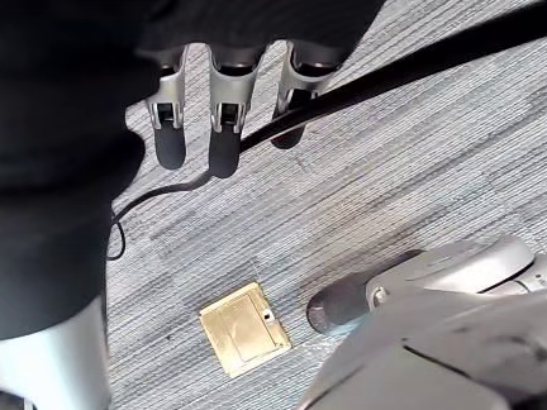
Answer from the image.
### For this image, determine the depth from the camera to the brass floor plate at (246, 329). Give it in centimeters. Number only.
59.2

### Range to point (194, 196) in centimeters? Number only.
61.2

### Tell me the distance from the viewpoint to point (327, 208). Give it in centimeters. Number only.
59.0

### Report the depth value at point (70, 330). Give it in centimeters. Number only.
6.2

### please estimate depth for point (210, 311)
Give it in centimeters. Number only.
60.0

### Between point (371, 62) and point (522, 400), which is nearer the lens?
point (522, 400)

